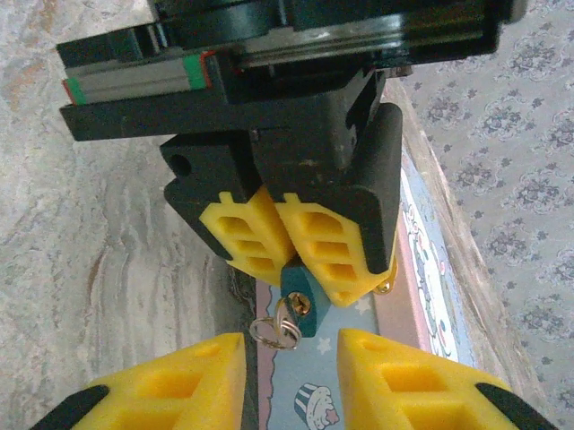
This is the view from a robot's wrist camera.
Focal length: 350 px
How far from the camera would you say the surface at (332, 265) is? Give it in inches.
4.0in, roughly.

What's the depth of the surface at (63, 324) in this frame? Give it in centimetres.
Depth: 13.8cm.

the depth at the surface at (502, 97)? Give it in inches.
Close to 18.6in.

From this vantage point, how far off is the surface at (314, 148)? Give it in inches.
2.7in from the camera.

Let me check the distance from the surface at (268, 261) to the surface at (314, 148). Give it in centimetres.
That's roughly 5.2cm.

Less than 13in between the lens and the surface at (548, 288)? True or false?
False

